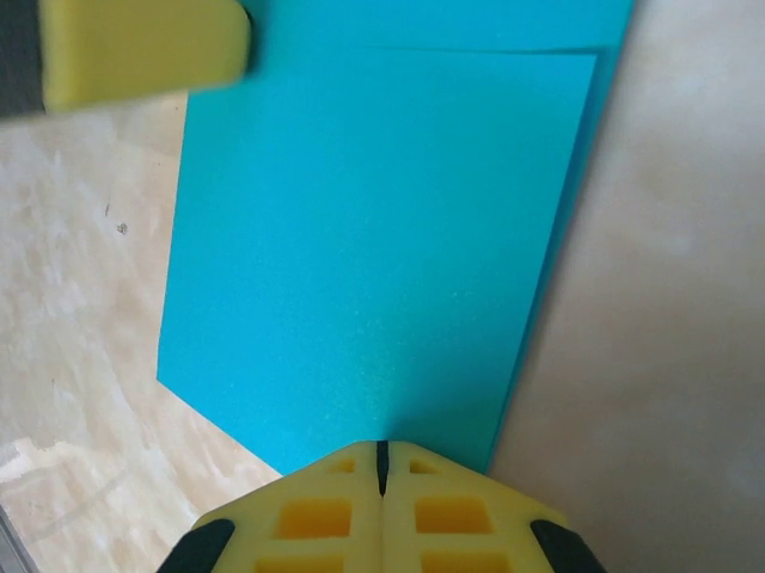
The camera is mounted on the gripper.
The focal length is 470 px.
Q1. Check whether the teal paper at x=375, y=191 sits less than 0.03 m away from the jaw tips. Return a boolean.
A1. false

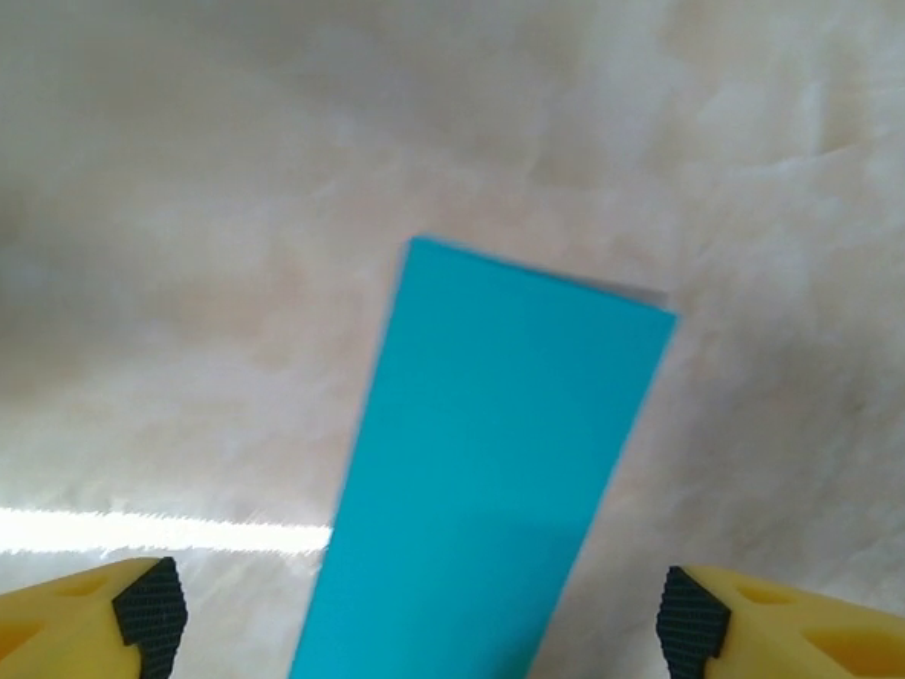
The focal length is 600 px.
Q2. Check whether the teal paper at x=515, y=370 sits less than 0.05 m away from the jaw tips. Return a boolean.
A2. false

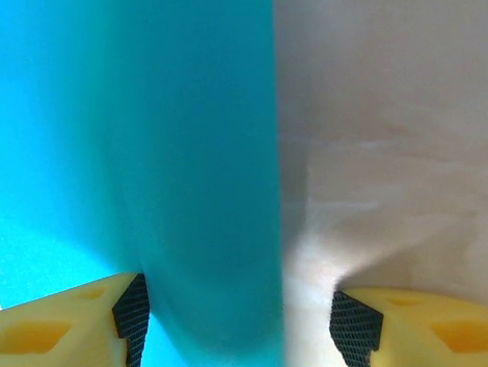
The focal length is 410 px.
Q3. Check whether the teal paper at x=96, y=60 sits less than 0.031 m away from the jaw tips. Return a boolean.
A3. false

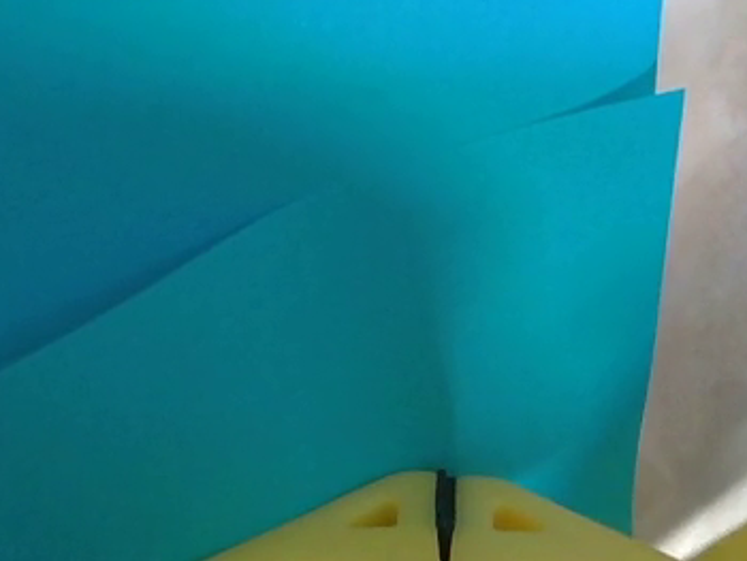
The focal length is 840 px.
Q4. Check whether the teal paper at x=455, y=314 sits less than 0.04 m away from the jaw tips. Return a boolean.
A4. true

